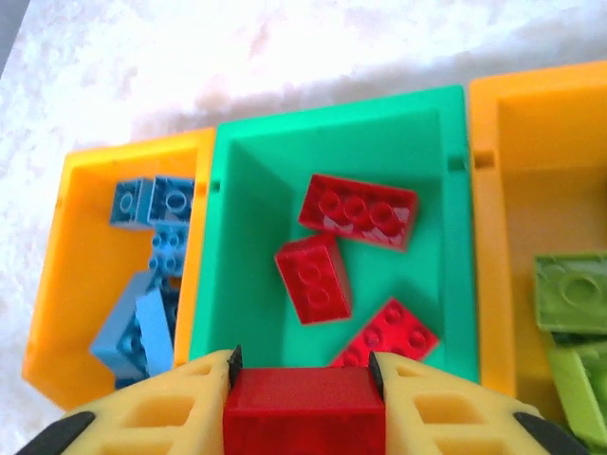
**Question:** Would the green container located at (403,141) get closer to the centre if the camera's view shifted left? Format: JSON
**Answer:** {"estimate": "no"}

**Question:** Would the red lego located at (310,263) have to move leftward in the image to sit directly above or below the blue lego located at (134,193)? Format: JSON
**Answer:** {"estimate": "yes"}

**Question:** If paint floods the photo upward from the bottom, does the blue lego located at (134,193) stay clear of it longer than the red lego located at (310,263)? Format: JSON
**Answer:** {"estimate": "yes"}

